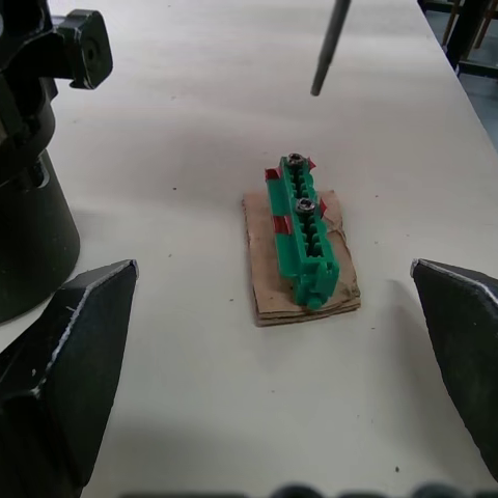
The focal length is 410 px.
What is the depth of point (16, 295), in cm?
10.0
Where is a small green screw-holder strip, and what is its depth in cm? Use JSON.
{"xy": [307, 261], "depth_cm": 9.5}
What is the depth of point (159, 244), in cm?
12.0
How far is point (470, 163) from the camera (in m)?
0.152
